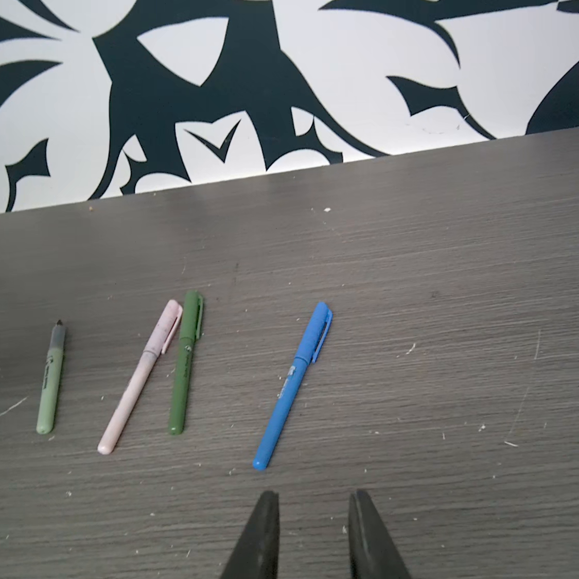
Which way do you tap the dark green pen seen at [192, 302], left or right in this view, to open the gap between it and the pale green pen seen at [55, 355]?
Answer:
right
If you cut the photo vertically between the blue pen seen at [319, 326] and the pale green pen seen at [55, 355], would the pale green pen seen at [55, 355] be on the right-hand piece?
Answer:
no
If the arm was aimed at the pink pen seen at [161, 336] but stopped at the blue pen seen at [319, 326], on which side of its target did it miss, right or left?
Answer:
right
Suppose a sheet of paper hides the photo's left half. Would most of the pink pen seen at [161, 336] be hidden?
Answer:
yes
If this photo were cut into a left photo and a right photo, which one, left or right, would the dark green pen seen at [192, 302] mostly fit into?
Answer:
left
